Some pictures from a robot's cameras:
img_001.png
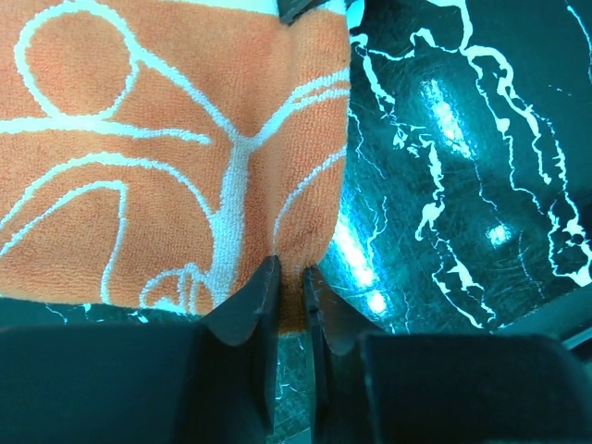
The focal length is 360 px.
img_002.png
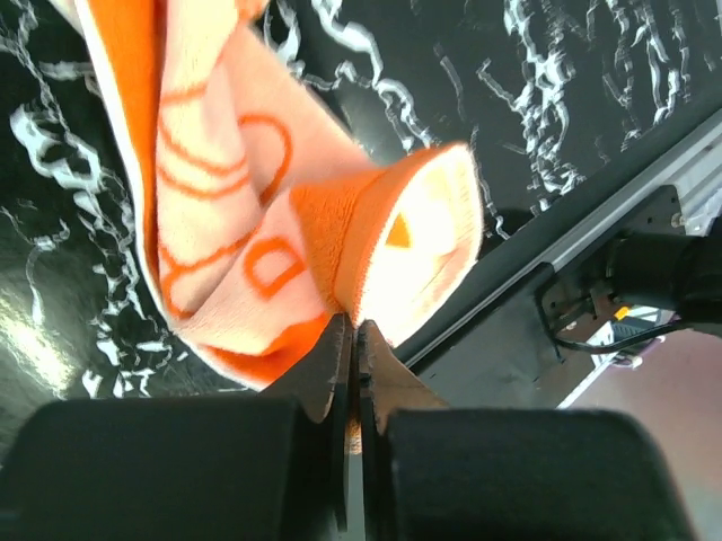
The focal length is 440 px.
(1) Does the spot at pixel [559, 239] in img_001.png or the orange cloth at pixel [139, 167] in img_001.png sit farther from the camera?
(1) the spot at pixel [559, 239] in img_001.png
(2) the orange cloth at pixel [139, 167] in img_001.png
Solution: 1
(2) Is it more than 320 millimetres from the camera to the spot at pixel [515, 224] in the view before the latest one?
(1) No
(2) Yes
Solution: 1
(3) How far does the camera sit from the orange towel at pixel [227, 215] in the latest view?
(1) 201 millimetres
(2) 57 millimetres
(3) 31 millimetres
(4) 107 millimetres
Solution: 1
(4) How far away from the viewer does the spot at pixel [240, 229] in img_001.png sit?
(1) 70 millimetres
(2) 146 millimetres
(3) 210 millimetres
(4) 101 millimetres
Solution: 2
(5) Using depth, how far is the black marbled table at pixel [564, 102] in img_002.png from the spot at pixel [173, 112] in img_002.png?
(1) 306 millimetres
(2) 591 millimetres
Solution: 1
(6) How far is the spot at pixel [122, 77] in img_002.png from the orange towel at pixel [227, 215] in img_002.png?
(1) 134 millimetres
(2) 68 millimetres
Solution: 2
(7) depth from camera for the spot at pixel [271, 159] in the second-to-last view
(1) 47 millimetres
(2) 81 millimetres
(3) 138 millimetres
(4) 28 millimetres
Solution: 3
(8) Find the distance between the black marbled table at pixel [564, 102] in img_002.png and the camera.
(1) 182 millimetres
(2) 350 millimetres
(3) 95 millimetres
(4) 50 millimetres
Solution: 2
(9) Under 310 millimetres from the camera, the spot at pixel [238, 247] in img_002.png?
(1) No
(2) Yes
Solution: 2
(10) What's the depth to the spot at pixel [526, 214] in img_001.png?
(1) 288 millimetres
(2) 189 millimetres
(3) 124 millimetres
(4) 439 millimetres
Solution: 2
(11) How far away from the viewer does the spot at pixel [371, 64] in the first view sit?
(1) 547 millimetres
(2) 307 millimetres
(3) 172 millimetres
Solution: 3
